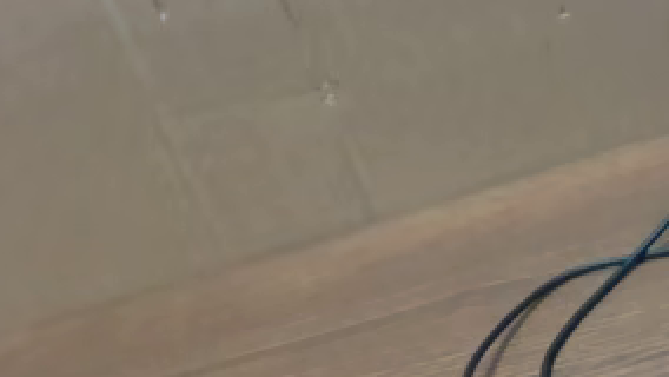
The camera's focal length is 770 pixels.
1. What's the camera's distance to point 283,29? Roughly is fine. Don't use digits.
sixty-one centimetres
2. Tell me: point 604,227 or point 147,255, which is nearer the camera?
point 604,227
3. What's the depth of point 121,126 in this frame? Roughly is fine. Don't use digits.
sixty-seven centimetres
4. Roughly how far is point 217,276 from point 363,10 in the actual scene? Roughly is fine. Don't use digits.
twenty-seven centimetres
5. Which object, point 217,276 or point 302,347, has more distance to the camera?
point 217,276
6. So how far away from us is point 363,10 in this picture? Roughly is fine. Don't use digits.
fifty-nine centimetres
7. How far off is point 283,29 from point 121,126? Roughly is fine. Don't use digits.
seventeen centimetres
